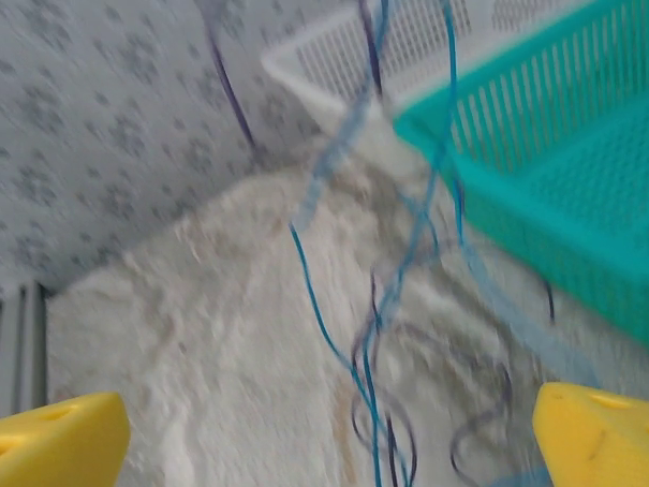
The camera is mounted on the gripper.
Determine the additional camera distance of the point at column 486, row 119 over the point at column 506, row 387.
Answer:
By about 8.2 cm.
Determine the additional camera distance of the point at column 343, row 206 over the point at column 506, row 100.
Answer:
By about 9.1 cm.
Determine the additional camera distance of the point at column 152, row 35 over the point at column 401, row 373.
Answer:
By about 17.9 cm.
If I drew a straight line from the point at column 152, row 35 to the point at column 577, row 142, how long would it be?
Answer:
approx 44.3 cm
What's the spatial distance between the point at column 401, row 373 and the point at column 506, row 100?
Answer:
Somewhere around 22.8 cm.
